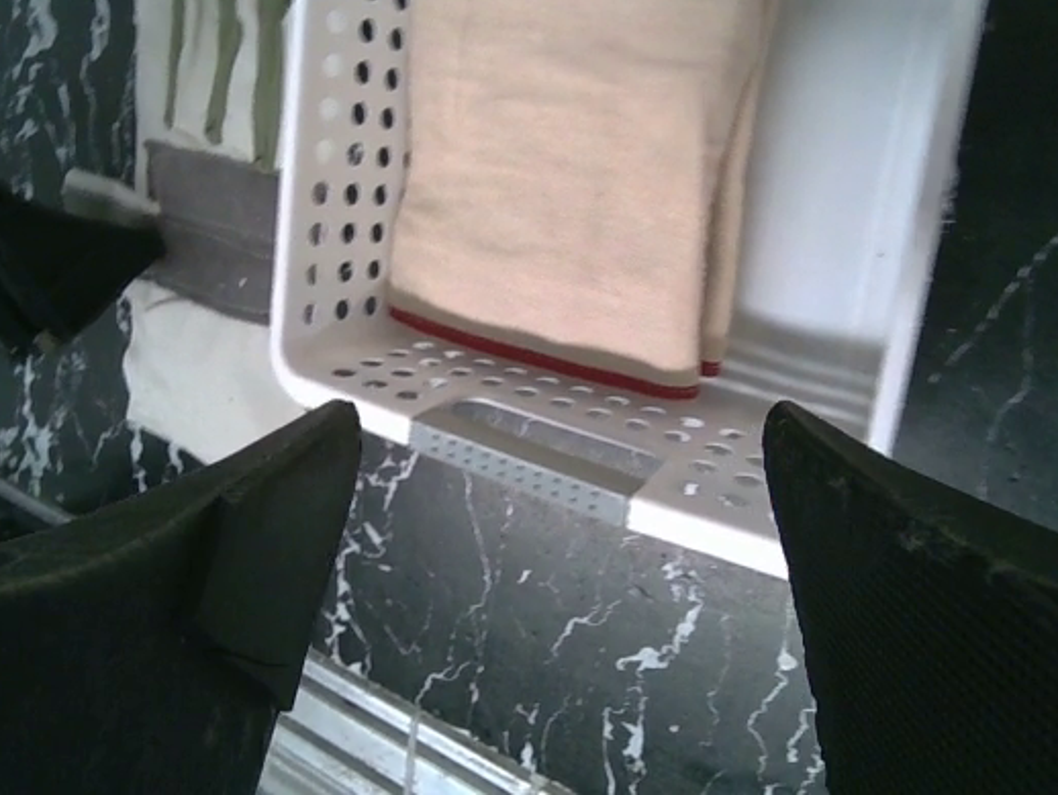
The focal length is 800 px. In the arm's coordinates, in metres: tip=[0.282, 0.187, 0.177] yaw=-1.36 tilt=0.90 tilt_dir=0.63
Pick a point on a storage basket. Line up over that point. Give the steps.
Storage basket: pixel (875, 43)
Going straight down, the gripper lands at: (766, 343)
Gap right in the picture ≈ 0.036 m
Gap up in the picture ≈ 0.101 m
Picture right, in the arm's axes = (cos(yaw), sin(yaw)) = (cos(-1.36), sin(-1.36)) = (0.209, -0.978)
Picture up, in the arm's axes = (-sin(yaw), cos(yaw)) = (0.978, 0.209)
Move = gap right × picture right + gap up × picture up = 0.036 × (0.209, -0.978) + 0.101 × (0.978, 0.209) = (0.106, -0.014) m
Target = tip + move = (0.282, 0.187) + (0.106, -0.014) = (0.388, 0.173) m
Length of the move = √(0.106² + (-0.014)²) = 0.107 m
Already lined up (within 0.02 m)? 0.107 ≥ 0.02, so no
